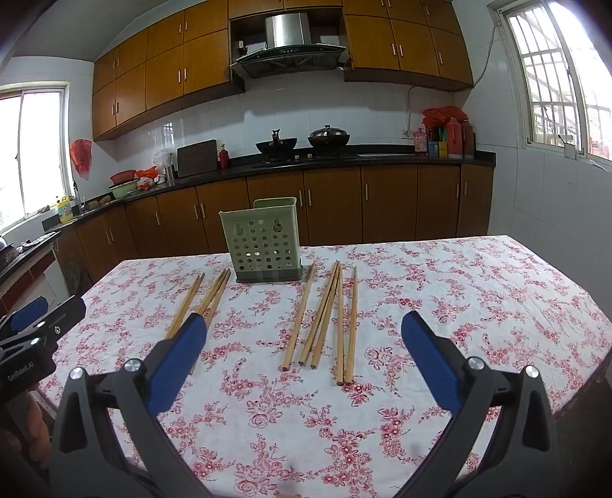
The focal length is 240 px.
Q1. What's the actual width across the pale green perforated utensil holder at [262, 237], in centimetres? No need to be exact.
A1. Around 13cm

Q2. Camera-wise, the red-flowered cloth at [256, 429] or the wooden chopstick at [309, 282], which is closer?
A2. The red-flowered cloth

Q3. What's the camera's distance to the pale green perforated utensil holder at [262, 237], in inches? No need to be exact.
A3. Around 16in

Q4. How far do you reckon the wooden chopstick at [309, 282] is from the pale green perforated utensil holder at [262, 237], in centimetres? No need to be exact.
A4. Around 11cm

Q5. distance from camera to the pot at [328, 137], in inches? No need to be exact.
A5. Around 61in

